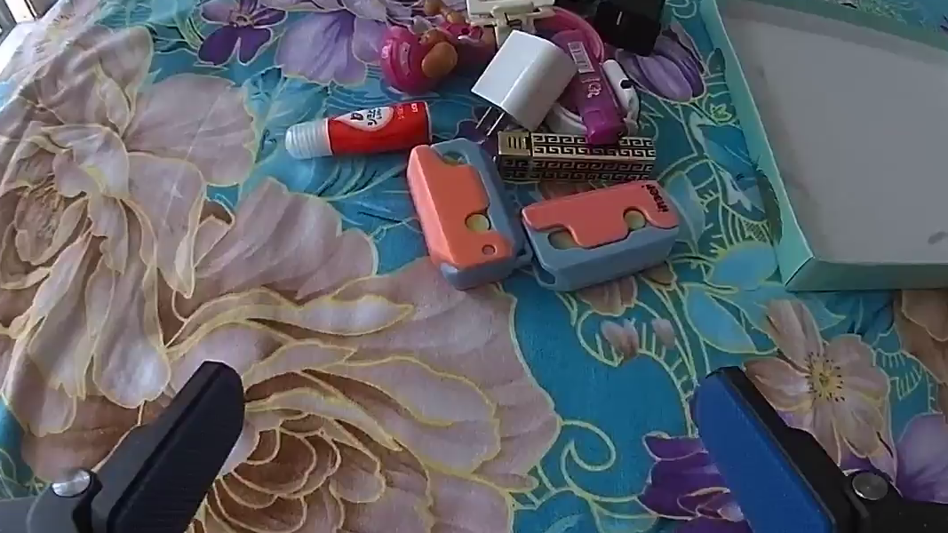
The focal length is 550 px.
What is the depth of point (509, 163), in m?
0.263
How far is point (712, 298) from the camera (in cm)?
23.4
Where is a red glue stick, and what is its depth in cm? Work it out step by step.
Position in the image: (379, 128)
Edges: (285, 144), (429, 122)
Span in pixels = √((429 − 285)² + (144 − 122)²) = 146 px
Real span ≈ 7.6 cm
Distance = focal length × real span / span in pixels = 550 × 7.6 / 146 = 28.6 cm
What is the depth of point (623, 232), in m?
0.235
